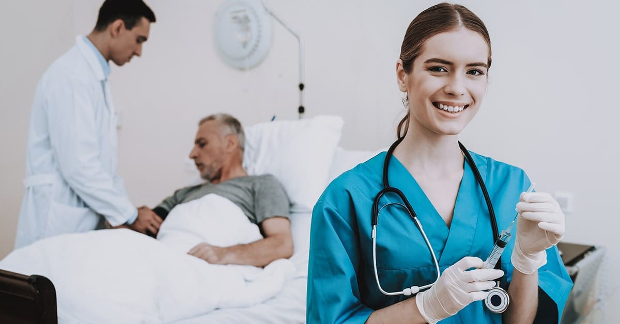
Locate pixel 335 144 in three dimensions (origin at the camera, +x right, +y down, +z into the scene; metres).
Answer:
(0.10, -0.07, 1.96)

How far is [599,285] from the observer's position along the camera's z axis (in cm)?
155

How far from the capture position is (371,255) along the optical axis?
0.85 metres

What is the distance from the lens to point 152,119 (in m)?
2.95

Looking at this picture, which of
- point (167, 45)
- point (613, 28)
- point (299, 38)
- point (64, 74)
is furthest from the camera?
point (167, 45)

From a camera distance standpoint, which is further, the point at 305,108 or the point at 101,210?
the point at 305,108

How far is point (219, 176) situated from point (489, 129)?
108cm

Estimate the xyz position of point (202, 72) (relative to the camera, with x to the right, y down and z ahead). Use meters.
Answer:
(-0.60, -0.50, 2.72)

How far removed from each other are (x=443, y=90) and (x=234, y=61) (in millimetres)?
1894

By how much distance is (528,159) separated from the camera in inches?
65.4

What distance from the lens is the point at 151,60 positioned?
2.92 meters

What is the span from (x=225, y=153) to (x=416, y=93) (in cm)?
132

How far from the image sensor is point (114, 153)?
1.98 m

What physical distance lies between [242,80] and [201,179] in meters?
0.63

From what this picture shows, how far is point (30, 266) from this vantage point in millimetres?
1286

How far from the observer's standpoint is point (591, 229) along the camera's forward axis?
1.57 metres

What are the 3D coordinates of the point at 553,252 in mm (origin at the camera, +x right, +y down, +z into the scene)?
(449, 167, 909)

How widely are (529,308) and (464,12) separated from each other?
0.51 metres

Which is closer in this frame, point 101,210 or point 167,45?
point 101,210

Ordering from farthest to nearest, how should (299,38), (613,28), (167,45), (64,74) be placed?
(167,45) > (299,38) > (64,74) > (613,28)

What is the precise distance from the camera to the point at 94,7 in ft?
10.1

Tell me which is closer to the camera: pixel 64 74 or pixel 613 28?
pixel 613 28

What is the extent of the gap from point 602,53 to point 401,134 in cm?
85
